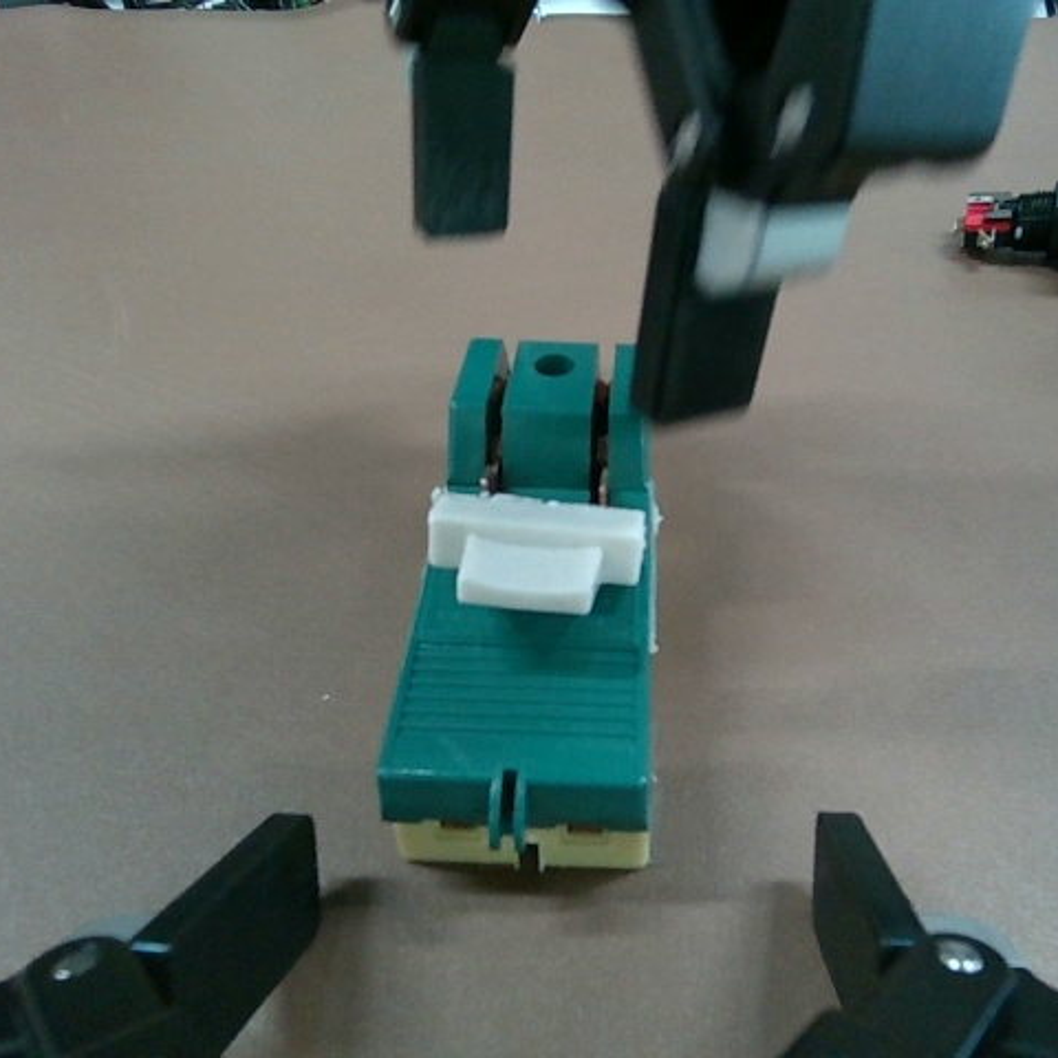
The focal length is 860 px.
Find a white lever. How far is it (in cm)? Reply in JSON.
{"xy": [532, 554], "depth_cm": 14.6}
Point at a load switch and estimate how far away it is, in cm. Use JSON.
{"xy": [525, 668], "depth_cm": 14.7}
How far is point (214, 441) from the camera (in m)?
0.241
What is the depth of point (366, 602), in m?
0.197
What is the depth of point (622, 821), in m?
0.137
